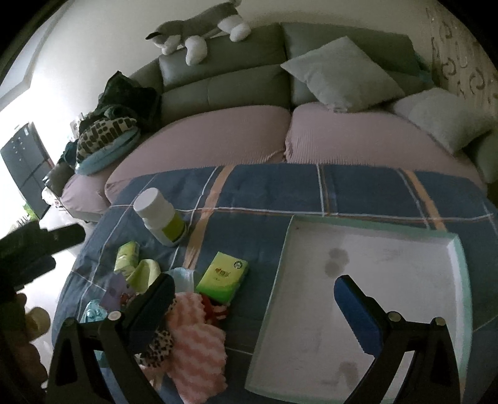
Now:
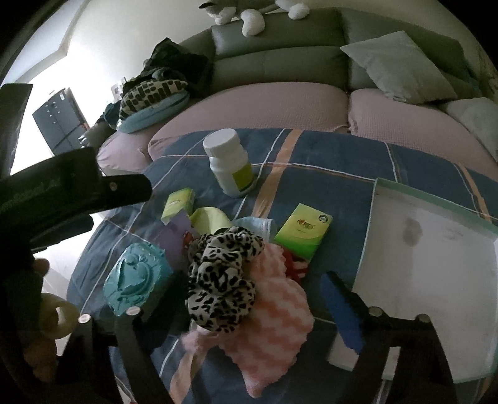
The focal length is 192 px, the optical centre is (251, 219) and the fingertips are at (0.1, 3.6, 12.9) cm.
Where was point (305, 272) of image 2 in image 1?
[225, 314]
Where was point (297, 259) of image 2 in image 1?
[216, 303]
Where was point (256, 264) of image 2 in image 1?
[173, 315]
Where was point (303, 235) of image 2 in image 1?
[219, 282]
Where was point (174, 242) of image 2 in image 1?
[113, 303]
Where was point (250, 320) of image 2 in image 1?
[173, 358]
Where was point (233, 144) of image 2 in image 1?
[158, 203]
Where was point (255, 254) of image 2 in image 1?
[168, 310]
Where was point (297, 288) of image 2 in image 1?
[211, 331]
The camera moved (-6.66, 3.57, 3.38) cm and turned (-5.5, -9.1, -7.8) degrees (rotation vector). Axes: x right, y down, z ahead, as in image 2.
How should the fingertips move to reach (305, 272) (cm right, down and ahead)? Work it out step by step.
In image 1: (225, 314)
Lens distortion: too large to triangulate
Depth by eye ≈ 18.8 cm
Right of the camera ≈ 5.5 cm
Down from the camera ≈ 5.5 cm
From the fingertips = (right, down, depth) − fingertips = (5.5, 5.5, 18.8) − (0.1, 3.6, 12.9) = (5.4, 1.9, 5.9) cm
Between the fingers? no
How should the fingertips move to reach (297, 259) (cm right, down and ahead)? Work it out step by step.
In image 1: (216, 303)
Lens distortion: too large to triangulate
Depth by eye ≈ 19.3 cm
Right of the camera = (x − centre x) × depth / focal length = (297 − 251) × 19.3 / 192 = 4.6 cm
Down from the camera = (y − centre y) × depth / focal length = (259 − 219) × 19.3 / 192 = 4.0 cm
From the fingertips = (right, down, depth) − fingertips = (4.6, 4.0, 19.3) − (0.1, 3.6, 12.9) = (4.5, 0.4, 6.4) cm
Between the fingers? no
